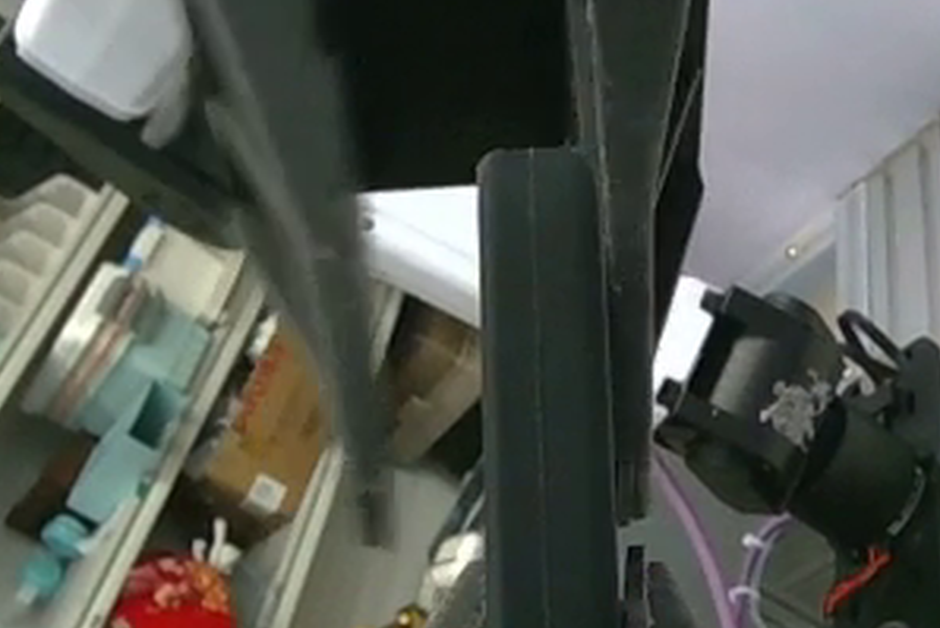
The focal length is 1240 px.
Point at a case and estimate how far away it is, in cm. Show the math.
Location: (553, 474)
Edge pixels: (485, 520), (611, 518)
Apparent size = sqrt((611 - 485)^2 + (520 - 518)^2) = 126 px
True size: about 1.1 cm
Depth = focal length * true size / apparent size = 1240 * 1.1 / 126 = 10.8 cm
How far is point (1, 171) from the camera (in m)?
2.572
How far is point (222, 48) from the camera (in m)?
0.161
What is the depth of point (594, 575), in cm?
11.0
